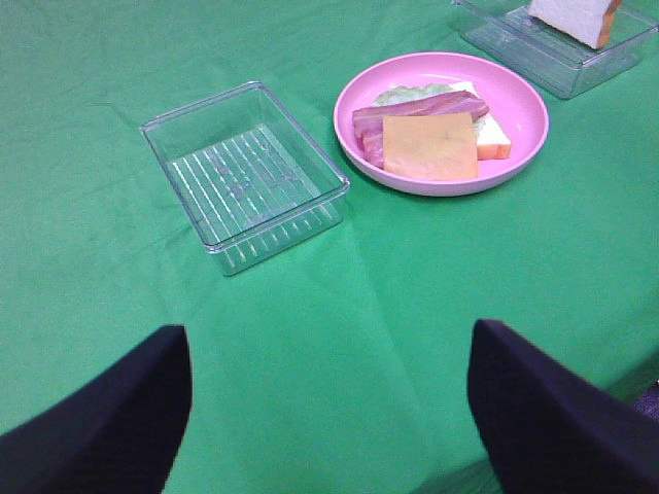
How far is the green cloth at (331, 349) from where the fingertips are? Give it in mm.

Distance from the claw tips to the green cloth at (331, 349) is estimated at 274mm.

